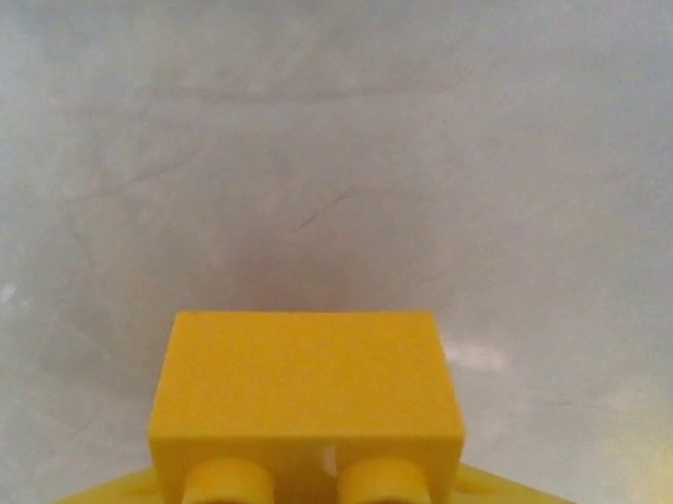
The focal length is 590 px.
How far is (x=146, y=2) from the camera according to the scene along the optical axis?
73mm

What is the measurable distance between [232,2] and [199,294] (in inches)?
1.70

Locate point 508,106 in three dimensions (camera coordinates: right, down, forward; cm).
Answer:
(2.4, -2.1, 8.6)

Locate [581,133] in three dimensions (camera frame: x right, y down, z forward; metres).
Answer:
(0.036, -0.017, 0.089)

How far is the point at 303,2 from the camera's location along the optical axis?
7.6 cm

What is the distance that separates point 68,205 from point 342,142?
40 mm

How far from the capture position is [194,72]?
0.255 feet

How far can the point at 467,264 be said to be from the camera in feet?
0.317

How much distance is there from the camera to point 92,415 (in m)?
0.101

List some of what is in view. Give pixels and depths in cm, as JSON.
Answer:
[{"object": "yellow lego", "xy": [307, 397], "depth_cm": 6.3}]

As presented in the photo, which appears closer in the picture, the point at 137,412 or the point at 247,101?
the point at 247,101

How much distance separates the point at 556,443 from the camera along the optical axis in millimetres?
119

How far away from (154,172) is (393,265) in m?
0.039

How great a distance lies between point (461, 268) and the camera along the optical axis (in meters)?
0.097

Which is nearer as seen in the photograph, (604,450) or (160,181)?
(160,181)

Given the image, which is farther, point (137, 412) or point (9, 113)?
point (137, 412)

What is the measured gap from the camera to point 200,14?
75mm

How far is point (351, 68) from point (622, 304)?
0.208ft
